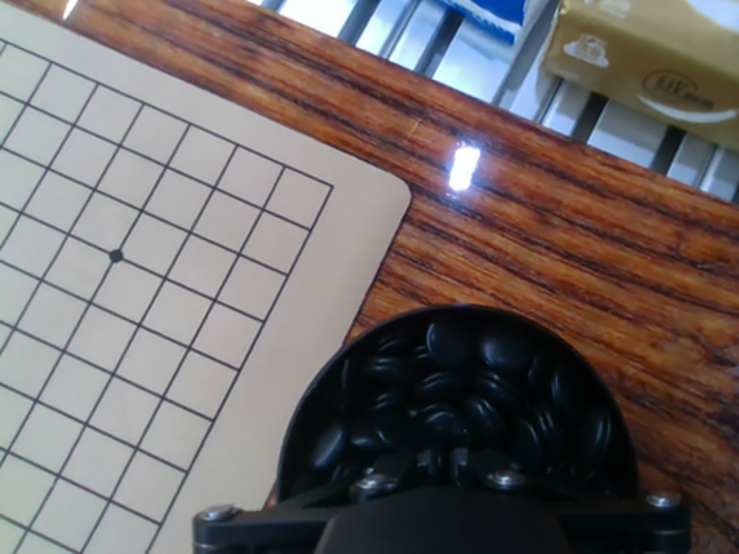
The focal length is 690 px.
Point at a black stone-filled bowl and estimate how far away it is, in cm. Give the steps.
Pixel: (458, 377)
Edge pixels: (300, 403), (614, 401)
Apparent span = √((614 − 300)² + (403 − 401)²) = 314 px
Physical span ≈ 11.4 cm
Distance = focal length × physical span ÷ apparent span = 690 × 11.4 ÷ 314 = 25.1 cm
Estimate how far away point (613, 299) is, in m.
0.310
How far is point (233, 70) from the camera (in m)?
0.325
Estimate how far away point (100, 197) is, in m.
0.309
